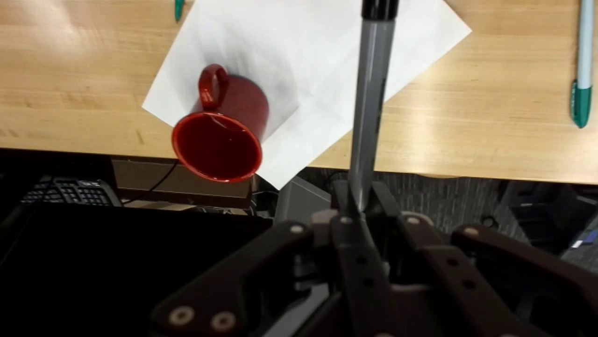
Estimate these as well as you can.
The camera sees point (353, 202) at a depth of 14.6 centimetres.
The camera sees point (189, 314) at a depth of 8.1 centimetres.
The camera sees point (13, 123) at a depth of 45.1 centimetres.
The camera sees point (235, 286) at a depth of 9.1 centimetres.
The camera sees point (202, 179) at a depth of 172.2 centimetres.
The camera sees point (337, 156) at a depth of 43.5 centimetres.
